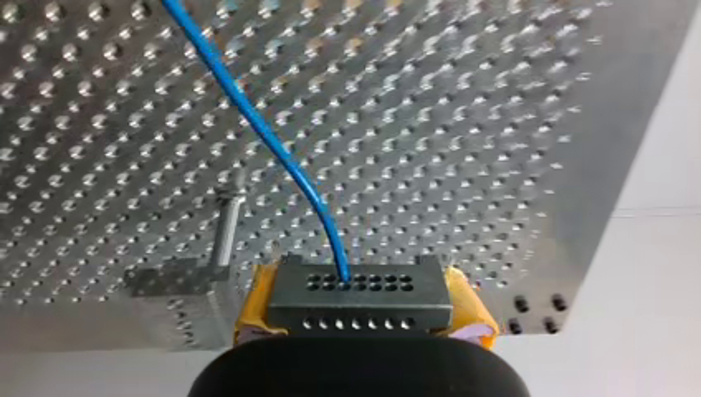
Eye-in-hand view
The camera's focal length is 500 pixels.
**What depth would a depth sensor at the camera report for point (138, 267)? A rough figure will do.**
36 cm

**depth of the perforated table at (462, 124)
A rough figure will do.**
29 cm

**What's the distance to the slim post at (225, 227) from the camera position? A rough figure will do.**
29 cm

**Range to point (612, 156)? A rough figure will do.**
31 cm

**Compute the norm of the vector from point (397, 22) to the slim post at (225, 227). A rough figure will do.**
15 cm

